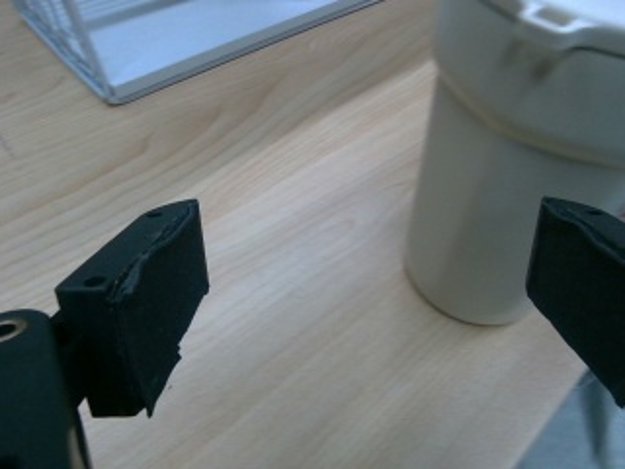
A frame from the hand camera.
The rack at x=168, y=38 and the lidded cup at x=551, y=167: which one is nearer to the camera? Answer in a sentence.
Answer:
Depth-wise, of the rack at x=168, y=38 and the lidded cup at x=551, y=167, the nearer is the lidded cup.
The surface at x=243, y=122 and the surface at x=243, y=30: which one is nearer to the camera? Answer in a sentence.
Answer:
Depth-wise, of the surface at x=243, y=122 and the surface at x=243, y=30, the nearer is the surface at x=243, y=122.
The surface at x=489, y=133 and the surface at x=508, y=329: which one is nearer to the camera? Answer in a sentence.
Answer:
Depth-wise, of the surface at x=489, y=133 and the surface at x=508, y=329, the nearer is the surface at x=489, y=133.
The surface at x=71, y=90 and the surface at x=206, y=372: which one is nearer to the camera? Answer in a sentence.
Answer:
Depth-wise, of the surface at x=71, y=90 and the surface at x=206, y=372, the nearer is the surface at x=206, y=372.
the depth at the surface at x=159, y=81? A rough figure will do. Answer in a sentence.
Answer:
Along the camera's viewing axis, the surface at x=159, y=81 is 30 centimetres out.
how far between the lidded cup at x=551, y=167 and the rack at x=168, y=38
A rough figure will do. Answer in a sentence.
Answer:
Between the lidded cup at x=551, y=167 and the rack at x=168, y=38, the distance is 29 centimetres.
